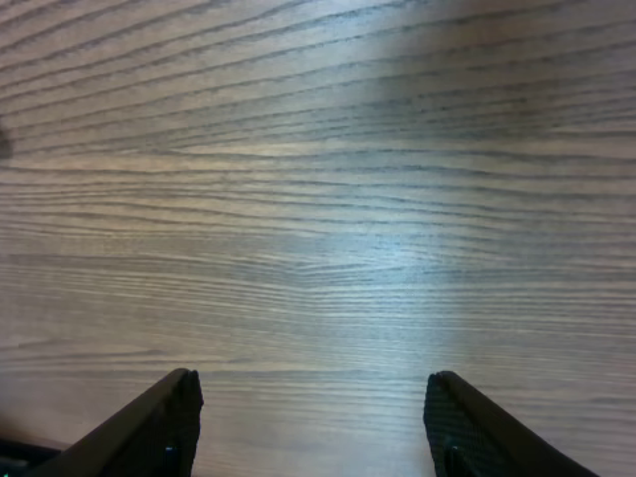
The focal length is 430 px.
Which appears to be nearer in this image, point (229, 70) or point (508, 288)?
point (229, 70)

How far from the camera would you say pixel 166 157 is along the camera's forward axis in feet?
0.752

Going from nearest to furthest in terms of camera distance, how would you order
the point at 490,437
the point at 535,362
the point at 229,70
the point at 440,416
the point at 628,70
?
1. the point at 490,437
2. the point at 440,416
3. the point at 628,70
4. the point at 229,70
5. the point at 535,362

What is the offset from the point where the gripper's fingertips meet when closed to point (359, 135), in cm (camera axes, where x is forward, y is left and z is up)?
(10.2, -2.1, 8.1)

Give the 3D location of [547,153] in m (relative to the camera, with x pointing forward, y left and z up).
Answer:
(0.181, -0.097, 0.036)

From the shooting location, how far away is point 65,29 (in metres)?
0.201

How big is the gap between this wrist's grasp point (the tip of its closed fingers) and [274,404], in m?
0.263

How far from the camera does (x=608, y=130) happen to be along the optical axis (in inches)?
6.71

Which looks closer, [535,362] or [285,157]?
[285,157]

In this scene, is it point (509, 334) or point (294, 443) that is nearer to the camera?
point (509, 334)

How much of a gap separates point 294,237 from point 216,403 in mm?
196

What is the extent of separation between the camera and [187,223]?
25.2 cm

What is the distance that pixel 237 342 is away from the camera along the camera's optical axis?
0.304 m

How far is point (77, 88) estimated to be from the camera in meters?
0.218

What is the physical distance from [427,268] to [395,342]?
62 mm

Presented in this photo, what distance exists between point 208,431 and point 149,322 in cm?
13.7

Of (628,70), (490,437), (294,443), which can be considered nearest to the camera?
(490,437)

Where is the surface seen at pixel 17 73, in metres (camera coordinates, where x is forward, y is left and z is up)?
(0.221, 0.158, 0.087)

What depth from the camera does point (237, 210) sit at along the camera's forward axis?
0.779 feet

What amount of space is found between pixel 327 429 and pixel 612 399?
0.642ft

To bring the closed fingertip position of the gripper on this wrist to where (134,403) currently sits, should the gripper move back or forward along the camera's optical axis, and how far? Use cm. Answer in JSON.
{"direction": "back", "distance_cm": 2.1}

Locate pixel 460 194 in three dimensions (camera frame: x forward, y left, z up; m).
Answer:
(0.201, -0.066, 0.021)

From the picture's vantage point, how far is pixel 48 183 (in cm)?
26.2

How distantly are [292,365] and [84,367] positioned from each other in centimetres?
20.8

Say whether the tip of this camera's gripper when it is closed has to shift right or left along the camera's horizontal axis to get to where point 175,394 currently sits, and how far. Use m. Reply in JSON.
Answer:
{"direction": "left", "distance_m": 0.025}

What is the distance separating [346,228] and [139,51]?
132mm

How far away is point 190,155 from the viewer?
22.5 centimetres
